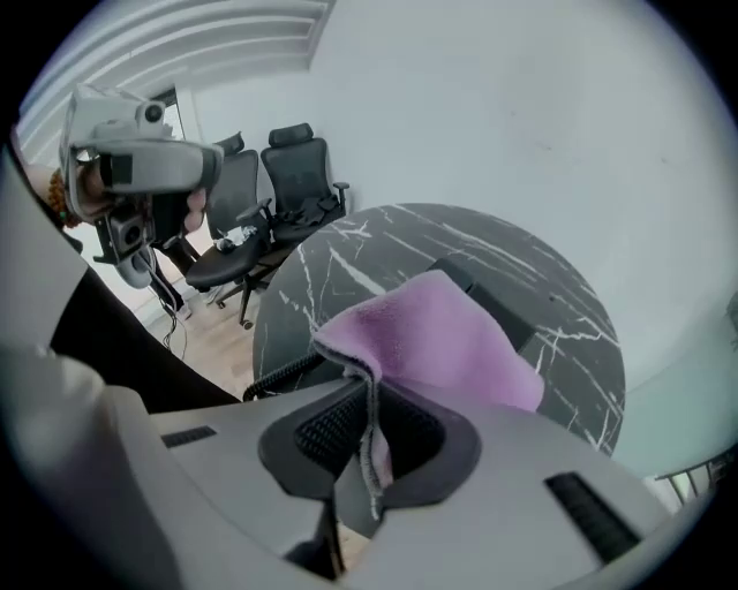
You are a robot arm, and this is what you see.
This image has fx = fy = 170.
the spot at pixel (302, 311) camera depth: 26.2 cm.
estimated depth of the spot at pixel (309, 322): 25.0 cm.
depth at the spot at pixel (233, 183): 88.2 cm.
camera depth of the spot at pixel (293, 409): 6.1 cm.
